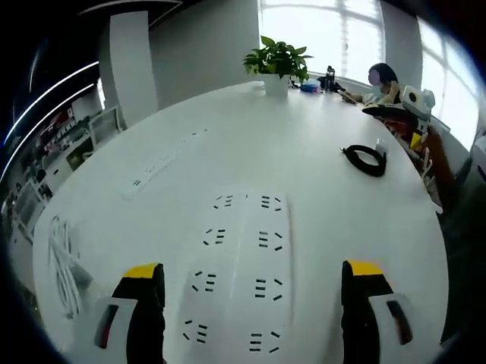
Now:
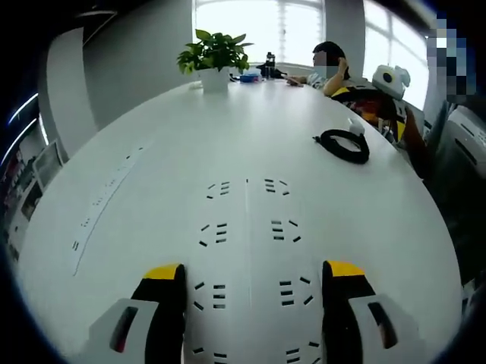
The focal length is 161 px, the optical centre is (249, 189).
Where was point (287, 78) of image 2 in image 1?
[343, 94]
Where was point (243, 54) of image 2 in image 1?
[303, 66]
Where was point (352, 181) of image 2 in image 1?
[361, 187]
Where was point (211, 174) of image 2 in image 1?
[256, 158]
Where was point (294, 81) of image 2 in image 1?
[349, 98]
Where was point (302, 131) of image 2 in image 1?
[338, 142]
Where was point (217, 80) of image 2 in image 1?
[278, 86]
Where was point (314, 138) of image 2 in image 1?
[341, 149]
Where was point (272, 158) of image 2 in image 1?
[303, 157]
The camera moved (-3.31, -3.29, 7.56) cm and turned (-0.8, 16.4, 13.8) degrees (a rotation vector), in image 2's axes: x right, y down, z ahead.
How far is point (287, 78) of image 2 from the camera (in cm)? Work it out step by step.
In image 1: (343, 94)
Lens distortion: too large to triangulate
Estimated depth ≈ 79.6 cm
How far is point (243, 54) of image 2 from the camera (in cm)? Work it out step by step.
In image 1: (303, 66)
Lens distortion: too large to triangulate
Estimated depth ≈ 57.6 cm
